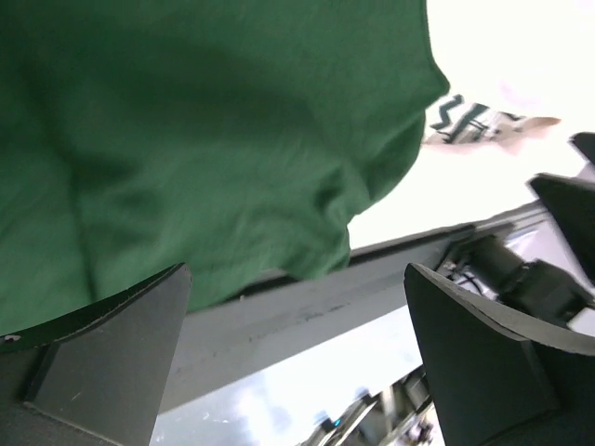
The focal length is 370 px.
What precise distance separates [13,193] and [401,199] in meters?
0.255

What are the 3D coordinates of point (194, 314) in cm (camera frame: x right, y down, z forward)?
(-7.3, 5.9, 25.1)

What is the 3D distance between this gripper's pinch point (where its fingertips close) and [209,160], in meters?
0.064

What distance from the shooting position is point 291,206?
8.48 inches

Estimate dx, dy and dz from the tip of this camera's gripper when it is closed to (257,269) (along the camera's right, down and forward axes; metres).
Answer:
(-0.025, 0.009, 0.082)

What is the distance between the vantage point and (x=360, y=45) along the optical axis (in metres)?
0.169

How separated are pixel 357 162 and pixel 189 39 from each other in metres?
0.113

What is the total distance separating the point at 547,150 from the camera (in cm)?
40.0

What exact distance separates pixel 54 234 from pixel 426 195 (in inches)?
10.96

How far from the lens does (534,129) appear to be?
37.1 cm

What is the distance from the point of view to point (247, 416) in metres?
0.451

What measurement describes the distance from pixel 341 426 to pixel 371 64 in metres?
0.822

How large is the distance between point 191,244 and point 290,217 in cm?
6.0

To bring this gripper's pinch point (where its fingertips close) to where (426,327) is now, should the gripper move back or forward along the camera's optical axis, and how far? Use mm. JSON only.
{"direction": "back", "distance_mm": 26}

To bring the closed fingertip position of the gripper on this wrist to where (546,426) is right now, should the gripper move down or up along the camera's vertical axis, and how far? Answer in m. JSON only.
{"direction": "down", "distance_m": 0.019}

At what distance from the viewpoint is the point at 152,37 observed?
0.121 m

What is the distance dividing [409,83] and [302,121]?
0.214 feet

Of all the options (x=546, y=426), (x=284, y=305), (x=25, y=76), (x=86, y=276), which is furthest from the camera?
(x=284, y=305)

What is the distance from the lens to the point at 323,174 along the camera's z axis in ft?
0.665

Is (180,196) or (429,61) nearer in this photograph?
(180,196)

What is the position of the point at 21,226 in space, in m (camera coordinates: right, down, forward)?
(-0.104, -0.001, 0.134)

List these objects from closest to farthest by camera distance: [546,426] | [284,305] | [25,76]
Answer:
[546,426] → [25,76] → [284,305]

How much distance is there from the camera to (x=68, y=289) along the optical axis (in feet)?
0.534

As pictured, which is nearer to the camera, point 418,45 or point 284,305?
point 418,45

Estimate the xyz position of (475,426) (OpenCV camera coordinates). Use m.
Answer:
(0.044, 0.049, 0.090)

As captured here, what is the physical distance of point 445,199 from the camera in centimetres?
35.3

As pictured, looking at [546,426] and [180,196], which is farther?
[180,196]
